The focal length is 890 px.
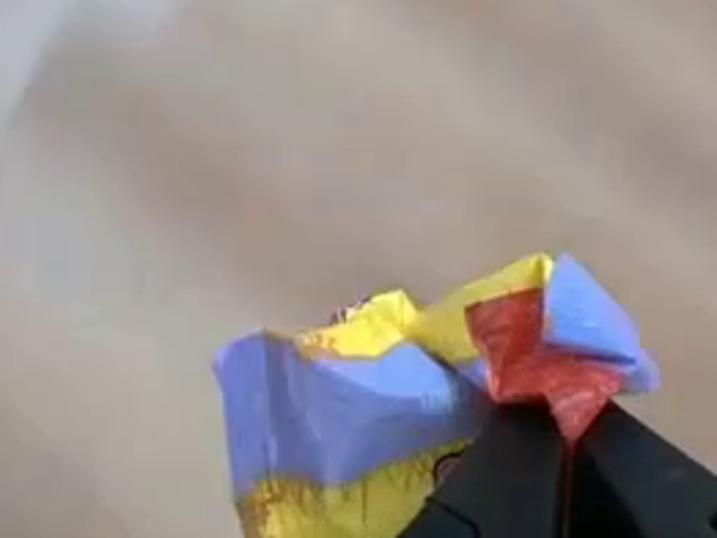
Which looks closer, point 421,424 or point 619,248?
point 421,424

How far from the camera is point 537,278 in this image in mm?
99

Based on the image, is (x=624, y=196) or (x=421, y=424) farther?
(x=624, y=196)

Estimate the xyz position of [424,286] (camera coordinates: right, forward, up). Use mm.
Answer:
(19, 251, -5)

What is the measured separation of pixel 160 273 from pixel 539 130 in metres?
0.116

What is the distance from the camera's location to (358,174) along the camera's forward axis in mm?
254

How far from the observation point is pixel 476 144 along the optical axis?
247mm

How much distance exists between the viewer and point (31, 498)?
27.6cm

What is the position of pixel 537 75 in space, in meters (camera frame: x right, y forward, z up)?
(0.050, 0.243, 0.054)

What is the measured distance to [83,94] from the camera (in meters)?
0.269

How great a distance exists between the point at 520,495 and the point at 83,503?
225mm

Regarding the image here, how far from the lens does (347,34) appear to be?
0.253 metres

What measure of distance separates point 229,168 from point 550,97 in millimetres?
93

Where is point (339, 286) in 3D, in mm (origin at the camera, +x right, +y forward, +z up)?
(-4, 256, -5)

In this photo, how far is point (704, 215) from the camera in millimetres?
235

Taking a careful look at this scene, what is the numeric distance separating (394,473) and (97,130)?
19.0 centimetres

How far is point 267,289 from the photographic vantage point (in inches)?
10.24

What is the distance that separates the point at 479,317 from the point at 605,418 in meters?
0.018

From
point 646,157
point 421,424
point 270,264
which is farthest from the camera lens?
point 270,264

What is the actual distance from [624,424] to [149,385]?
0.199 metres

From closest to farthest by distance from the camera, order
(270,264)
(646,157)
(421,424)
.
(421,424) < (646,157) < (270,264)

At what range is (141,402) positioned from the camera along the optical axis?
0.882ft
